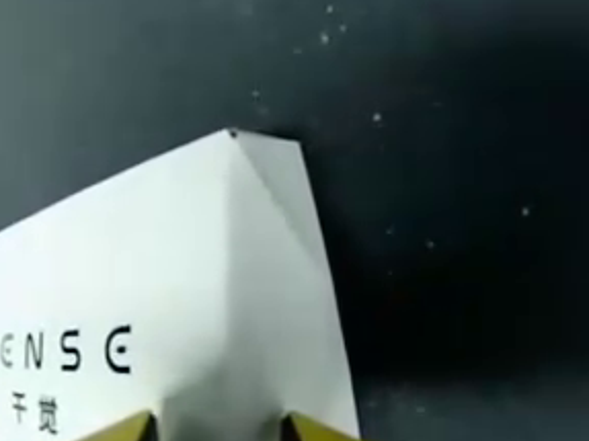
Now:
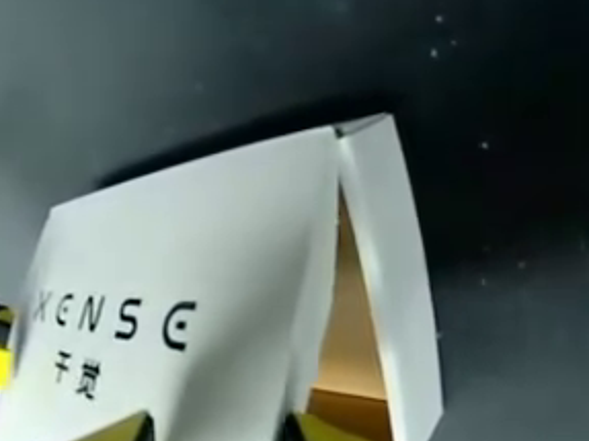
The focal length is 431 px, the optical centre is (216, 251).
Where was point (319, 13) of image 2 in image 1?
[228, 19]
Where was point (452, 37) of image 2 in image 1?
[341, 23]
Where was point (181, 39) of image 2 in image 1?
[112, 58]
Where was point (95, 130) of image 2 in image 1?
[25, 155]
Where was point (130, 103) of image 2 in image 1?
[59, 124]
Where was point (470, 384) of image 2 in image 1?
[392, 410]
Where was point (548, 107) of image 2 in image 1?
[438, 70]
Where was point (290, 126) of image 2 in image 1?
[195, 127]
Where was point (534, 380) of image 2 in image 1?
[469, 393]
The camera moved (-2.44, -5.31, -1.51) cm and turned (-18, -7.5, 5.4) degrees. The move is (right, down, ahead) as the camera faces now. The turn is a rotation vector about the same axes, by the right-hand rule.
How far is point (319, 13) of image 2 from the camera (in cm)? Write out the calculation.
Same point in image 1: (228, 19)
Lens distortion: too large to triangulate
Estimated depth ≈ 13.3 cm
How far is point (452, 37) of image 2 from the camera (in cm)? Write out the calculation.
Same point in image 1: (341, 23)
Lens distortion: too large to triangulate
Estimated depth ≈ 10.8 cm
